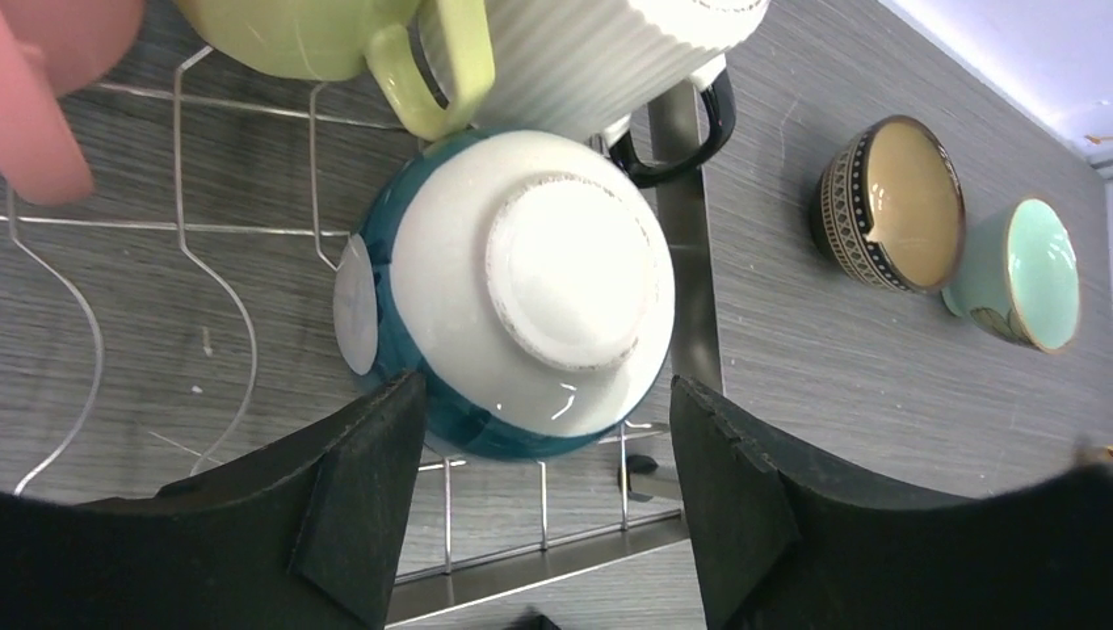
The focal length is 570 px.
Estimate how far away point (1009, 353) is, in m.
0.51
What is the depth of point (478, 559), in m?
0.25
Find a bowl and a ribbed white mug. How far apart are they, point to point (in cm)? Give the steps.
Bowl: pixel (886, 217), depth ~ 33.1 cm
Ribbed white mug: pixel (592, 55), depth ~ 16.1 cm
Offset in the image plane ~ 18.5 cm
Depth offset = 33.1 - 16.1 = 17.0 cm
Distance = sqrt(offset in the image plane**2 + depth offset**2) = sqrt(18.5**2 + 17.0**2) = 25.1 cm
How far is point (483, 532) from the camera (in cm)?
25.0
